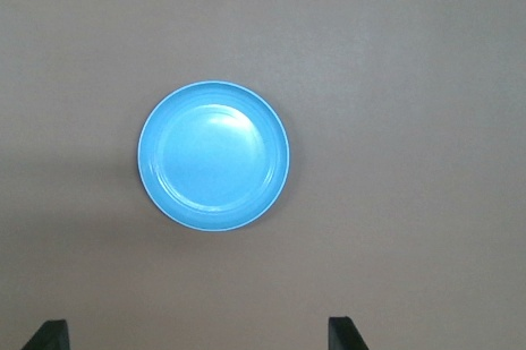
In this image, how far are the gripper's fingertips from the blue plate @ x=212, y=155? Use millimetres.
Approximately 432 mm.
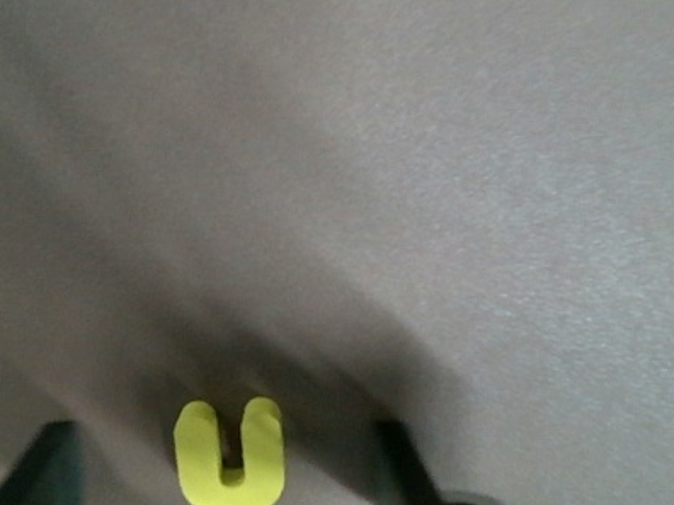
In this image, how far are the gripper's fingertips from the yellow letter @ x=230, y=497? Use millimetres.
Approximately 20 mm.
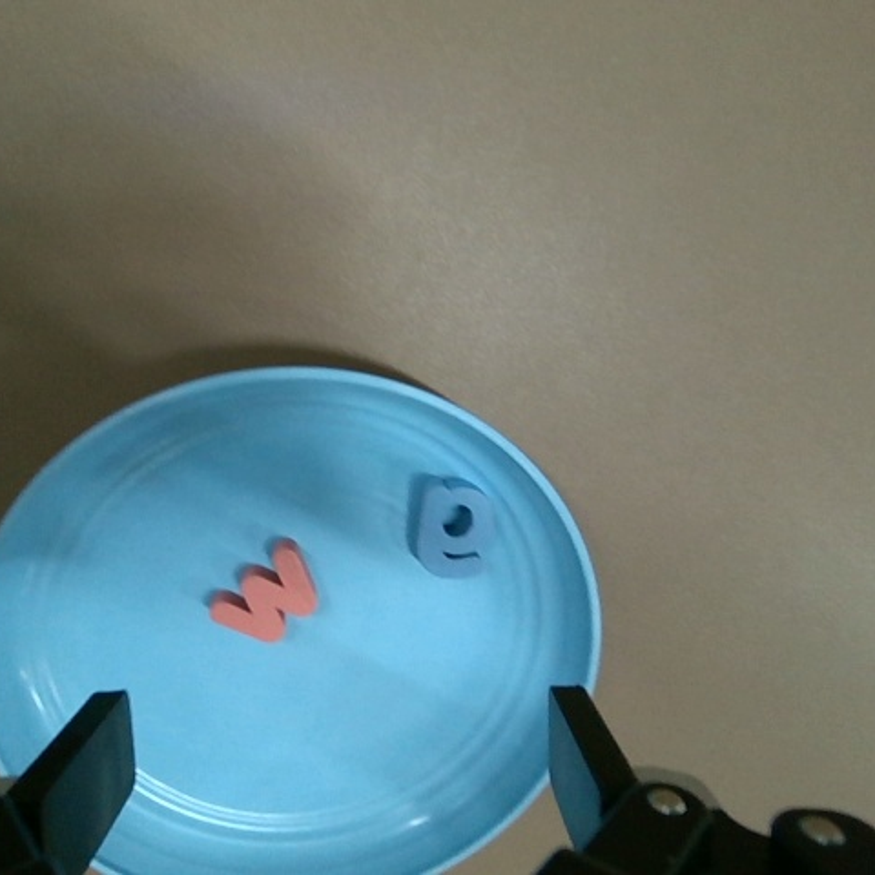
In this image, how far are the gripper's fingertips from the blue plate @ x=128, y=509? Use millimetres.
Approximately 96 mm.
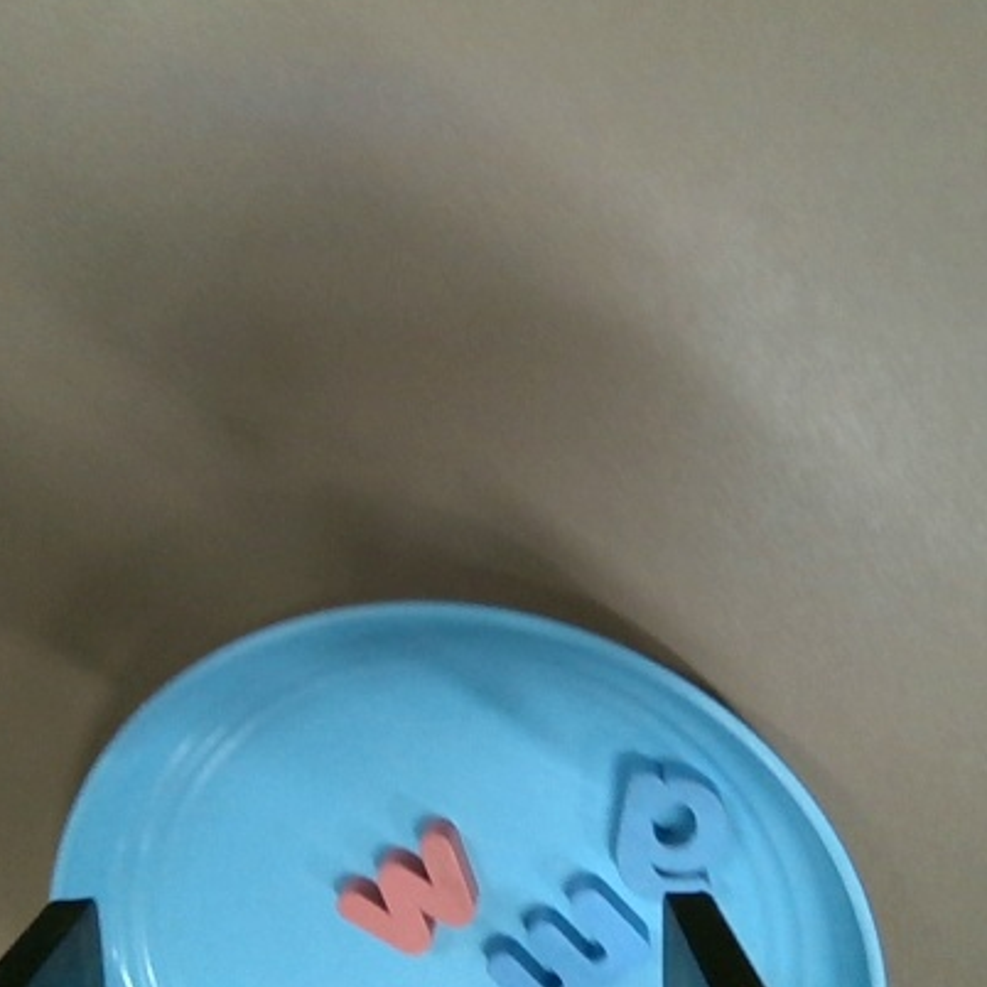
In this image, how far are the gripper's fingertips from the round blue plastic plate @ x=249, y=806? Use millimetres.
Approximately 84 mm.
